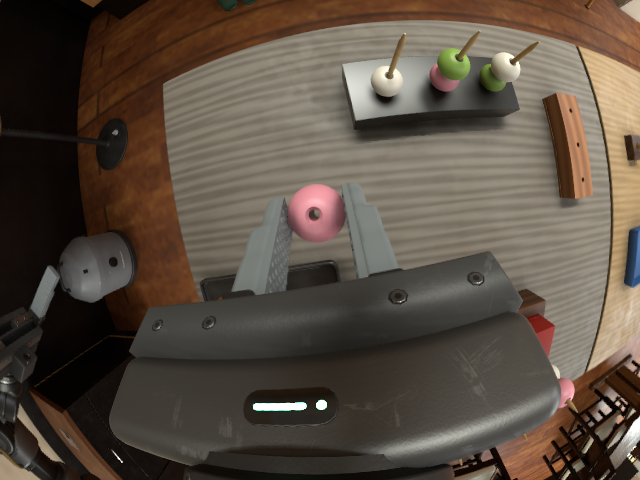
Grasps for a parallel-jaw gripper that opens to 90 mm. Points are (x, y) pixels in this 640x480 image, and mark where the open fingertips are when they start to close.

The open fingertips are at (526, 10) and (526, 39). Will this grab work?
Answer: No

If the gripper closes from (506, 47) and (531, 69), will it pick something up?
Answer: Yes

